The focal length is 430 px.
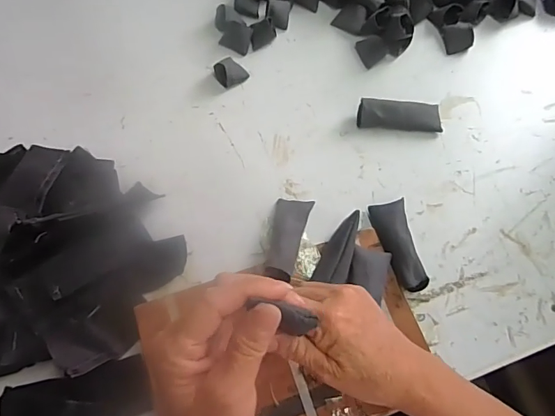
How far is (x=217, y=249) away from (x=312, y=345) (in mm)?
215

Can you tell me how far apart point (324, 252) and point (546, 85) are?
0.404 meters

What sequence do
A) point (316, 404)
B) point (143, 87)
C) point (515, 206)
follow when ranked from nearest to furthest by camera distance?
point (316, 404) → point (515, 206) → point (143, 87)

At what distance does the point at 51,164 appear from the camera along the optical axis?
50.6 centimetres

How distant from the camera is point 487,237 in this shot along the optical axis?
19.69 inches

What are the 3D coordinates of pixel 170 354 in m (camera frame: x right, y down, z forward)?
(-0.054, 0.074, 0.215)

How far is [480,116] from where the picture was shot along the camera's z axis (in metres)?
0.567

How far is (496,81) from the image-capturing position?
583 mm

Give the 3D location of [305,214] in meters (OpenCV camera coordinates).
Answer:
(0.031, 0.008, 0.487)

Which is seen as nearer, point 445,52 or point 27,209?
point 27,209

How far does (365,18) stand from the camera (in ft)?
1.993

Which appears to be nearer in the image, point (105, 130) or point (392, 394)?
point (392, 394)

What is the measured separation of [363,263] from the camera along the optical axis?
45.4cm

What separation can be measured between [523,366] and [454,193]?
725mm

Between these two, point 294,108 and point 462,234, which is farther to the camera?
point 294,108

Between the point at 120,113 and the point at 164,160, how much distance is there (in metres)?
0.093

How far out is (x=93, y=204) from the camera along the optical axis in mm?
481

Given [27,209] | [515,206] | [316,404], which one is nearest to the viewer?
[316,404]

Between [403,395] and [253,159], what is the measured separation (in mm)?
329

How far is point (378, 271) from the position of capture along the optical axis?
1.497ft

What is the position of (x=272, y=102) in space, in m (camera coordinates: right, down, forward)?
(-0.006, -0.139, 0.566)

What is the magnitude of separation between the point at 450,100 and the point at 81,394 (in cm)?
55.8

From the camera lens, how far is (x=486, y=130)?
1.827ft
